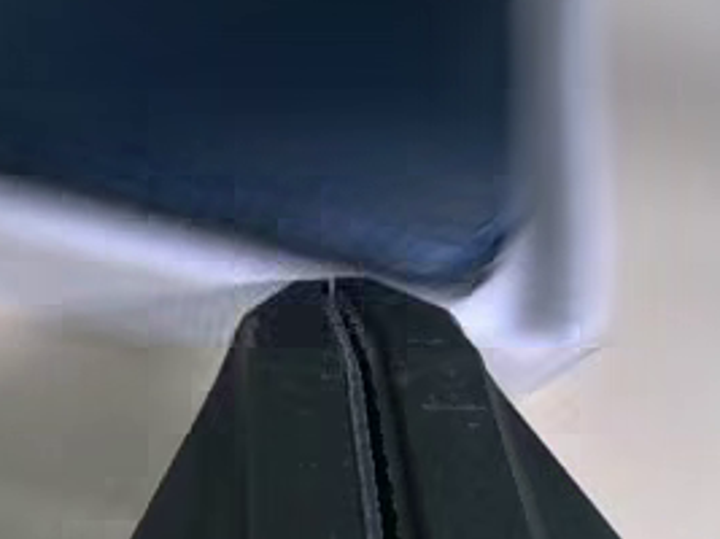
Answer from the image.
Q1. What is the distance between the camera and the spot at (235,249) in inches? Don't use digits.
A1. Four inches

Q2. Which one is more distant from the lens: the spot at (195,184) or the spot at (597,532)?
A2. The spot at (195,184)

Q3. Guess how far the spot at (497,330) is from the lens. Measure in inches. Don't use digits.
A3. Four inches

